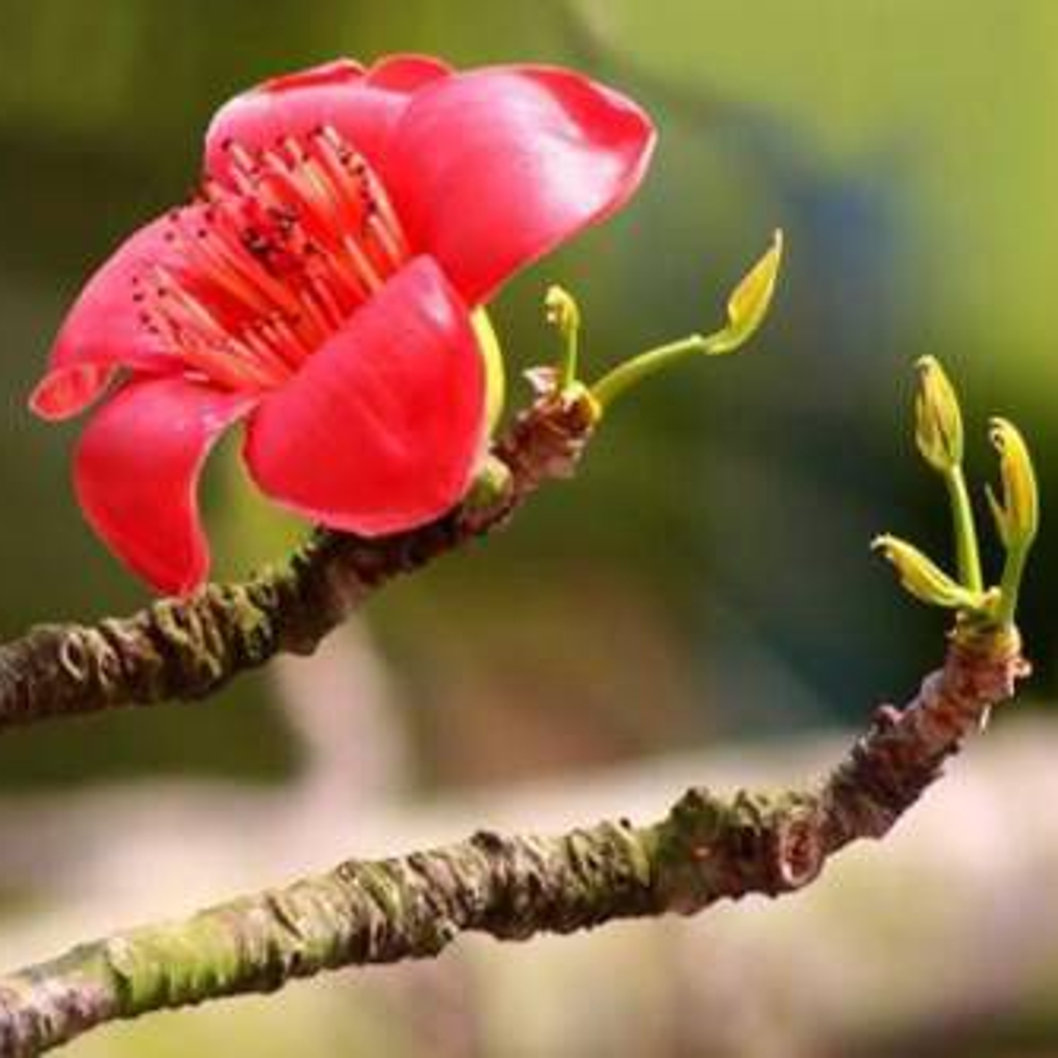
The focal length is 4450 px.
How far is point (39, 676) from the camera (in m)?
1.03
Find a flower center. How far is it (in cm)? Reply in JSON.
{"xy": [270, 261], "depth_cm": 105.8}
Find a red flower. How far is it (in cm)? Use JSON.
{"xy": [331, 299], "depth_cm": 104.4}
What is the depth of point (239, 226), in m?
1.07
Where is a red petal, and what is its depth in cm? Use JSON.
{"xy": [378, 413], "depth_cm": 97.1}
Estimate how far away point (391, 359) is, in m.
0.97
